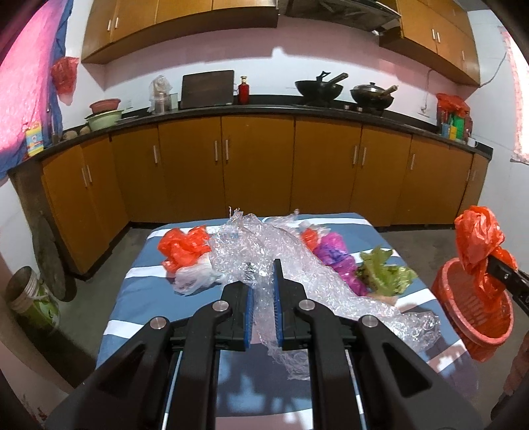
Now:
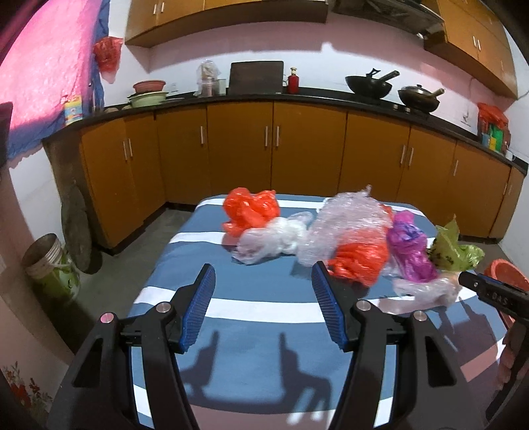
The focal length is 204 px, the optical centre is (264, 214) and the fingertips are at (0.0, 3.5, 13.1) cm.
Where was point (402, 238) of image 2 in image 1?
[327, 262]
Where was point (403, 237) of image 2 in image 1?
[328, 261]
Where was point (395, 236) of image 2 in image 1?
[320, 260]
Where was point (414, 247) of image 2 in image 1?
[339, 270]
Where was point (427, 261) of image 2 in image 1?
[355, 281]
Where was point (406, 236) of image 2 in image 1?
[330, 260]
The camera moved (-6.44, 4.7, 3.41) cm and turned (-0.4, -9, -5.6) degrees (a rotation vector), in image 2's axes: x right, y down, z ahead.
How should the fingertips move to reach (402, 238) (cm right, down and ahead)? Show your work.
Match in image 1: (327, 262)
Lens distortion: too large to triangulate
Depth: about 24.0 cm
Right of the camera: about 19.6 cm
Down from the camera: about 3.3 cm
From the fingertips = (right, down, depth) - fingertips = (19.6, 3.3, 24.0) - (0.0, 3.5, 13.1) = (19.6, -0.2, 10.9) cm
Between the fingers? no
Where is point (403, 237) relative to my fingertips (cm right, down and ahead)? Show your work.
Match in image 1: (328, 261)
Lens distortion: too large to triangulate
Depth: about 23.8 cm
Right of the camera: about 19.7 cm
Down from the camera: about 3.3 cm
From the fingertips = (right, down, depth) - fingertips = (19.7, 3.3, 23.8) - (0.0, 3.5, 13.1) = (19.7, -0.2, 10.7) cm
Between the fingers? no
